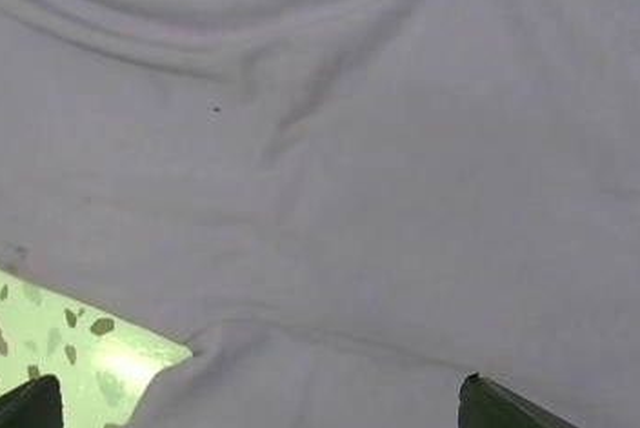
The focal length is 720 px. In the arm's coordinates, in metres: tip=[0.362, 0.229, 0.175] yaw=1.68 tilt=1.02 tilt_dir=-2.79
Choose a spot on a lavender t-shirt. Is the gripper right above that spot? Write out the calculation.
Lavender t-shirt: pixel (382, 133)
Going straight down, the gripper lands at: (401, 386)
Error right in the picture ≈ -0.005 m
Error up in the picture ≈ 0.107 m
Picture right, in the arm's axes = (cos(yaw), sin(yaw)) = (cos(1.68), sin(1.68)) = (-0.109, 0.994)
Picture up, in the arm's axes = (-sin(yaw), cos(yaw)) = (-0.994, -0.109)
Move = error right × picture right + error up × picture up = -0.005 × (-0.109, 0.994) + 0.107 × (-0.994, -0.109) = (-0.106, -0.017) m
New position = tip + move = (0.362, 0.229) + (-0.106, -0.017) = (0.256, 0.212) m
Length of the move = √((-0.106)² + (-0.017)²) = 0.107 m
Lined up (within 0.02 m)? 0.107 ≥ 0.02, so no
